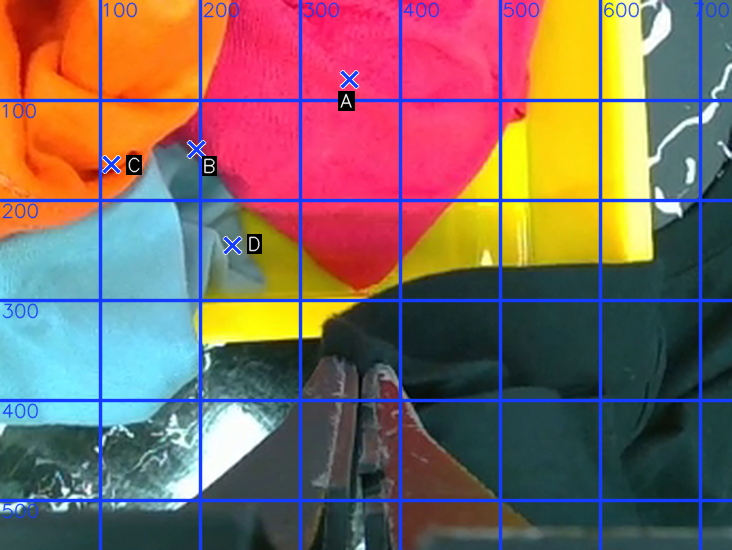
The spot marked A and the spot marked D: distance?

It comes to 0.072 meters.

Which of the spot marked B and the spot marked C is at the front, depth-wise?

It looks like the spot marked C is nearer.

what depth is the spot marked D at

Estimated at 0.286 meters.

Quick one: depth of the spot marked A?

Around 0.252 meters.

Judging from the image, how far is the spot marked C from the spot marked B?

They're about 0.070 meters apart.

